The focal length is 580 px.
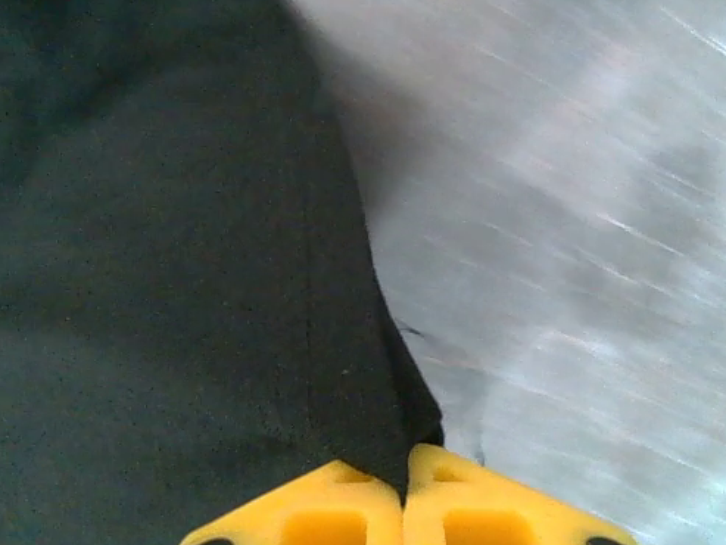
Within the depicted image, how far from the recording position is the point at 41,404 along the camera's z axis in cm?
27.3

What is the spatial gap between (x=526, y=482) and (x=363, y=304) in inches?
4.84

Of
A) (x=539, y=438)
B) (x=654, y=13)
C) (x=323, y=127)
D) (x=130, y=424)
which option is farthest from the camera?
(x=130, y=424)

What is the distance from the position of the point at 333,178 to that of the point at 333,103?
3.3cm

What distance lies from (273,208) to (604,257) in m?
0.130

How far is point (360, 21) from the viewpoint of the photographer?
228mm

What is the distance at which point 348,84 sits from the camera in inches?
9.24

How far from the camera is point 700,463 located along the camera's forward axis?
7.44 inches

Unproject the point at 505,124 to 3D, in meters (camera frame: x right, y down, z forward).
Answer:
(0.052, -0.054, 0.206)

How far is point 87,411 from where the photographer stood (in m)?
0.266

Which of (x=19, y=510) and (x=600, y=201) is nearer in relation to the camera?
(x=600, y=201)

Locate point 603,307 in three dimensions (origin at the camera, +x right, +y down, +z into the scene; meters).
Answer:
(0.085, 0.012, 0.198)

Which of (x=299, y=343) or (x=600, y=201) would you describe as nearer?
(x=600, y=201)

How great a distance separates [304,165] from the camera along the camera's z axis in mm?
236

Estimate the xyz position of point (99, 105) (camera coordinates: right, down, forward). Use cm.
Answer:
(-12.0, -7.6, 26.9)

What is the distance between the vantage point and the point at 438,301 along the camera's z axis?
0.228 metres

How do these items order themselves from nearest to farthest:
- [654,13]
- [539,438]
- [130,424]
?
[654,13]
[539,438]
[130,424]

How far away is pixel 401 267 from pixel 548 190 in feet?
0.217

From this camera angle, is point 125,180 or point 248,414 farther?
point 125,180

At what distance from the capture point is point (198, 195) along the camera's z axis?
251 mm

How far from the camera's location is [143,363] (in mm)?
258

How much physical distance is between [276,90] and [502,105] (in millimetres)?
95

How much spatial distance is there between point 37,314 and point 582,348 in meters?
0.241
